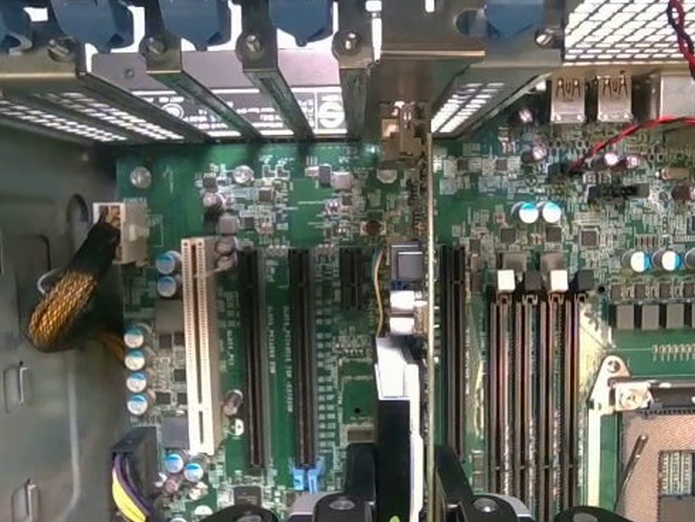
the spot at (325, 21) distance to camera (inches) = 4.2
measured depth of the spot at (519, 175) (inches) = 8.9
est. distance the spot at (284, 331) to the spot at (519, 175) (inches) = 4.6
